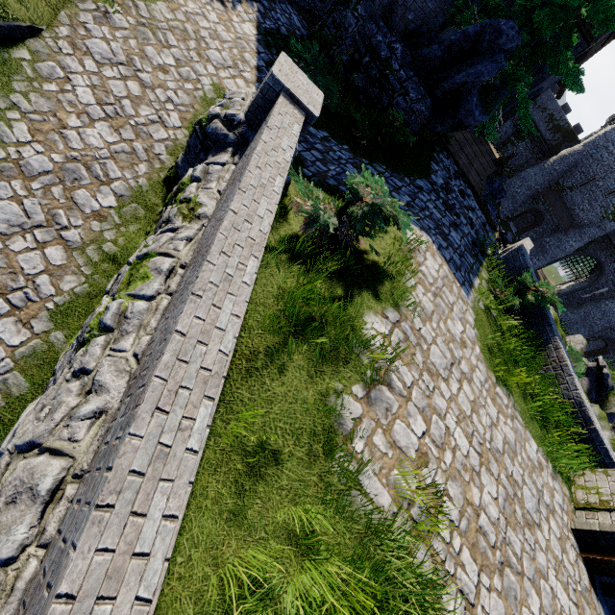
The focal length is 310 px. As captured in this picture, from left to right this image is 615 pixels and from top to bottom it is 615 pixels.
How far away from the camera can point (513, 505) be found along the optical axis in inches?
179

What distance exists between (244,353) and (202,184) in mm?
2908

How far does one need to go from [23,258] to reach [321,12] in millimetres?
15067

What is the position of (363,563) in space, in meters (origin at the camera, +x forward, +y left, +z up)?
(2.48, -0.45, -2.07)

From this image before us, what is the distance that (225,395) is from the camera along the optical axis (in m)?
3.29

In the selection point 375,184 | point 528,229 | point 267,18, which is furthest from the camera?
point 528,229

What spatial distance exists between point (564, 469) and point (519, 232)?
44.9 meters

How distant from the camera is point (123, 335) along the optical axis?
3.20 m

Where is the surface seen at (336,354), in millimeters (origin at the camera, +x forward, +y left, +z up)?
(3762, -359, -570)

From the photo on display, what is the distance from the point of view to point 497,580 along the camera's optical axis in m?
3.61

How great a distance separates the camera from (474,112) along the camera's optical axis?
9.74 meters

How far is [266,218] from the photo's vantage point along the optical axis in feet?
11.6

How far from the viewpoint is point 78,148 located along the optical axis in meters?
5.54

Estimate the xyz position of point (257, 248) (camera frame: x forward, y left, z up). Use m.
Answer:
(3.25, 0.53, 0.62)

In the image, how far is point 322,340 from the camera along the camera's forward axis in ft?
11.5

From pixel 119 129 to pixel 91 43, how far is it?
1787mm

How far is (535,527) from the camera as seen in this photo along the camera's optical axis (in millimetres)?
4734

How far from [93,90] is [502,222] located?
1824 inches

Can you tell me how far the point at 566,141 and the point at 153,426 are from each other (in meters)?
52.4

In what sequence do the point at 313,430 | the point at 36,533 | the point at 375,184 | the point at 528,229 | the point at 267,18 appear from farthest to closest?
1. the point at 528,229
2. the point at 267,18
3. the point at 375,184
4. the point at 313,430
5. the point at 36,533

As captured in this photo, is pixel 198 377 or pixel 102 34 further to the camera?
pixel 102 34

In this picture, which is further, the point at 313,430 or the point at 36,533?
the point at 313,430

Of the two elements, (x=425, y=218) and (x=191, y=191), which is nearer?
(x=191, y=191)
